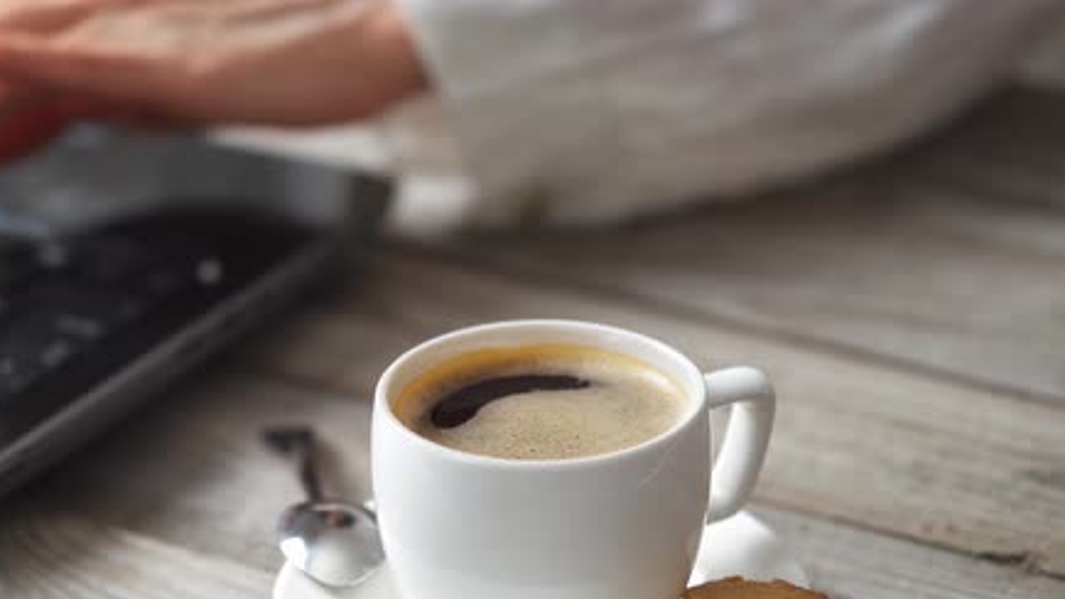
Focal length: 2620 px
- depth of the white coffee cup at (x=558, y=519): 67.9 centimeters
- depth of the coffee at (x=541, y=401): 72.6 centimeters
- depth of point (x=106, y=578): 82.1 centimeters
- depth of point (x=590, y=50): 103.4 centimeters
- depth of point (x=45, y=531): 84.9 centimeters
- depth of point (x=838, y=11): 104.4 centimeters
